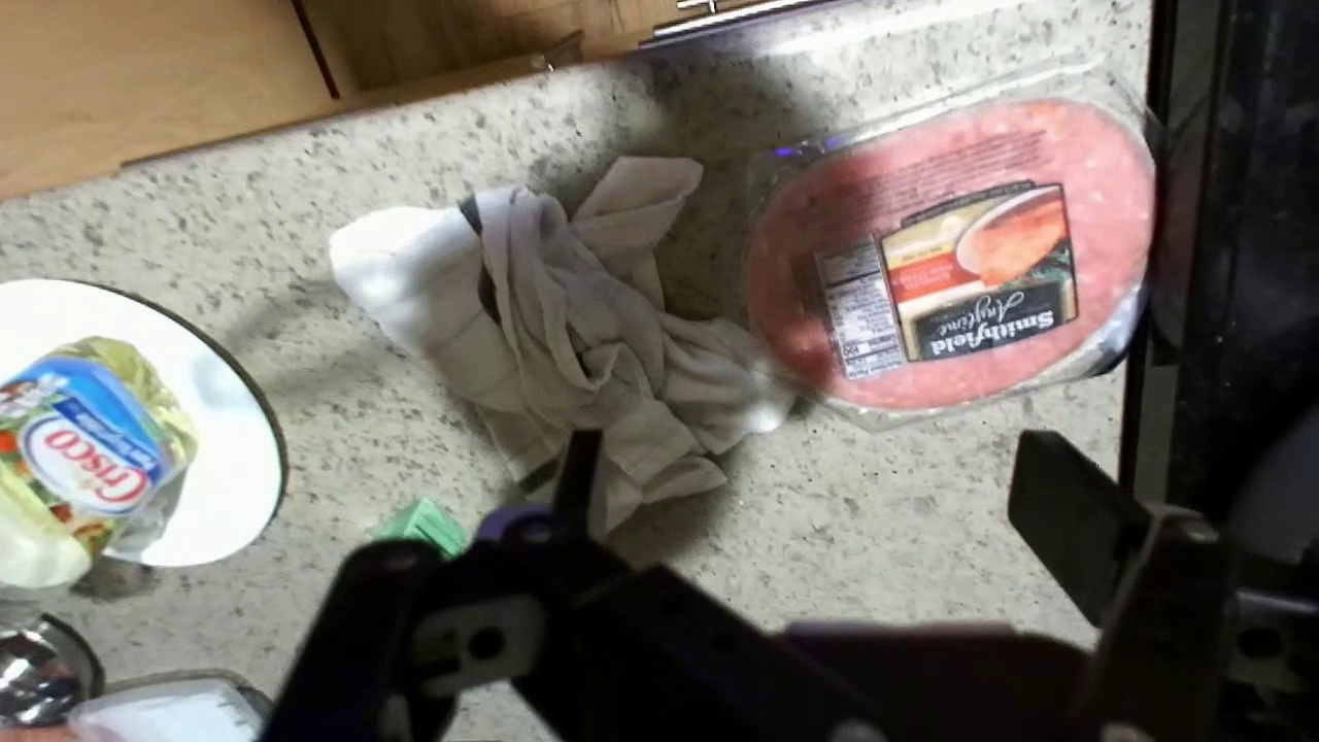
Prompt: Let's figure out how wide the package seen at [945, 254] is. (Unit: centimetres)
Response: 22.0 cm

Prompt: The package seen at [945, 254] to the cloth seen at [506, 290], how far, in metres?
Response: 0.234 m

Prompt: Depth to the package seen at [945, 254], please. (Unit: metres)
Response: 0.411 m

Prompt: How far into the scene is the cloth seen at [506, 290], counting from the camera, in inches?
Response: 14.7 in

